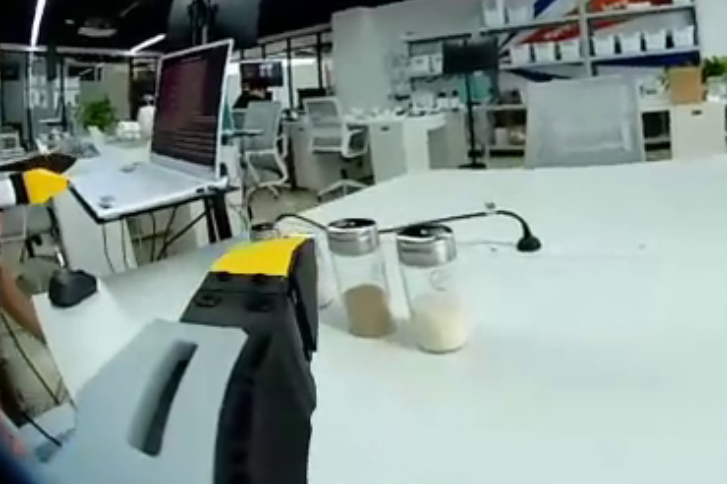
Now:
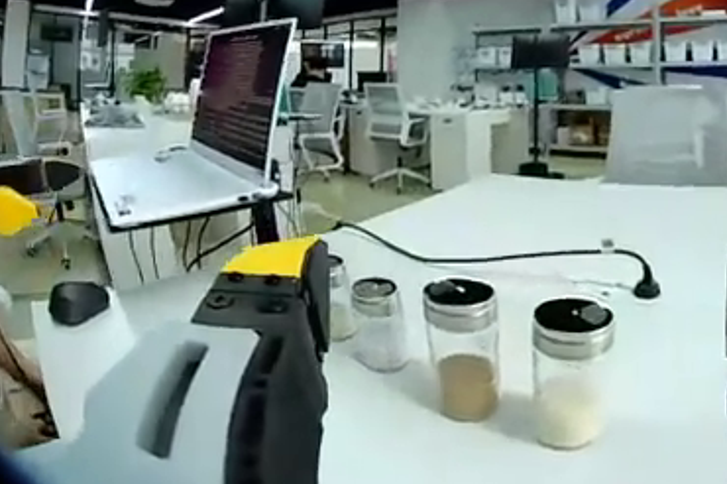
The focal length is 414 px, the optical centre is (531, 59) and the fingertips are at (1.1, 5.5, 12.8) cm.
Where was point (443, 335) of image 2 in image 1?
[341, 260]
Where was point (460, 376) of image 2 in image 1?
[364, 302]
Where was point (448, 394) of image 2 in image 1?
[355, 315]
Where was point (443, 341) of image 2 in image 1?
[345, 271]
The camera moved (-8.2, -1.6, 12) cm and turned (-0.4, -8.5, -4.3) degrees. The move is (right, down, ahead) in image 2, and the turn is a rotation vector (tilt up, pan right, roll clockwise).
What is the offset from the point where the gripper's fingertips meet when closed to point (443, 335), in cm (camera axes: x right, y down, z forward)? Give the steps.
In image 1: (341, 260)
Lens distortion: too large to triangulate
Depth by eye ~ 24.0 cm
Right of the camera ~ -6.2 cm
Down from the camera ~ 19.5 cm
Offset = (right, down, depth) - fingertips = (-6.2, 19.5, 24.0) - (1.1, 5.5, 12.8) = (-7.3, 14.0, 11.2) cm
Between the fingers? no
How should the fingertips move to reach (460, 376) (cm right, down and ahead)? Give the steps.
In image 1: (364, 302)
Lens distortion: too large to triangulate
Depth by eye ~ 23.7 cm
Right of the camera ~ -5.2 cm
Down from the camera ~ 23.5 cm
Offset = (right, down, depth) - fingertips = (-5.2, 23.5, 23.7) - (1.1, 5.5, 12.8) = (-6.3, 18.0, 10.9) cm
Between the fingers? no
